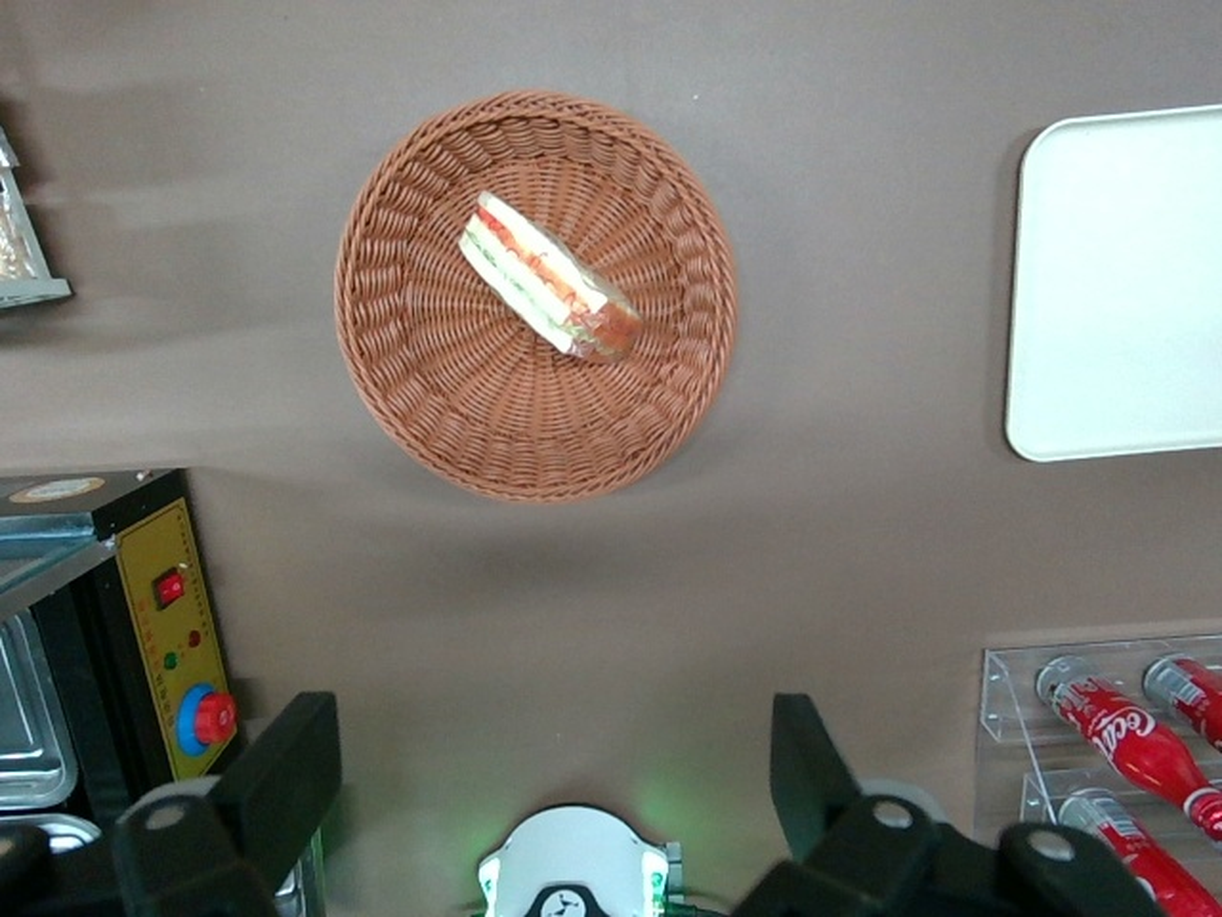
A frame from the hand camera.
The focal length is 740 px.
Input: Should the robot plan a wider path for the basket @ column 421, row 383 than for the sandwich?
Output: Yes.
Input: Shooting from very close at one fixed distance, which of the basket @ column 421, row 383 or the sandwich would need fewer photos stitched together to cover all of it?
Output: The sandwich.
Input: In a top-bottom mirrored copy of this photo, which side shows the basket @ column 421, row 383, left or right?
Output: Left.
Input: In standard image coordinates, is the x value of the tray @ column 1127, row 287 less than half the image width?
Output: No.
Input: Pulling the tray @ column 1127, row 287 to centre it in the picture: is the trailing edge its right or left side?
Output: Right.
